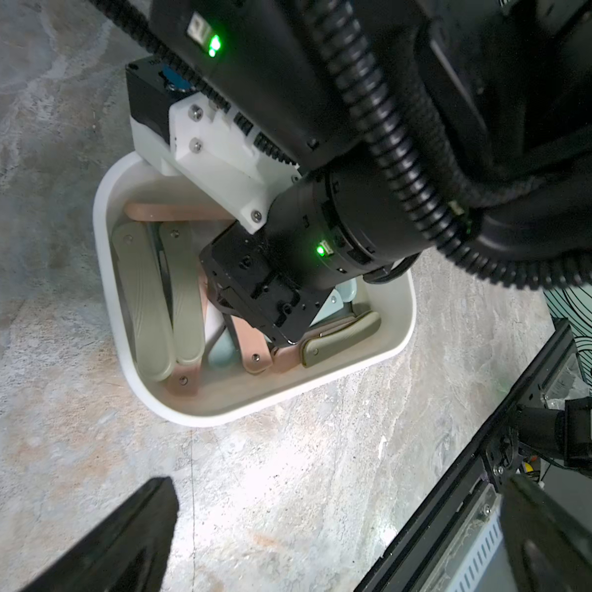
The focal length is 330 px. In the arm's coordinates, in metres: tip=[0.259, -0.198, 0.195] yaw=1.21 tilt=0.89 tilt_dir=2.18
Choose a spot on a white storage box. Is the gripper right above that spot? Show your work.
White storage box: pixel (224, 383)
Where the gripper would land: (189, 425)
Error right in the picture ~ 0.021 m
Error up in the picture ~ 0.028 m
Picture right, in the arm's axes = (cos(yaw), sin(yaw)) = (cos(1.21), sin(1.21)) = (0.353, 0.936)
Picture up, in the arm's axes = (-sin(yaw), cos(yaw)) = (-0.936, 0.353)
Move = error right * picture right + error up * picture up = 0.021 * (0.353, 0.936) + 0.028 * (-0.936, 0.353) = (-0.019, 0.030) m
Target = tip + move = (0.259, -0.198) + (-0.019, 0.030) = (0.240, -0.168) m
Length of the move = sqrt((-0.019)**2 + 0.030**2) = 0.036 m
Lined up (within 0.02 m)? 0.036 >= 0.02, so no
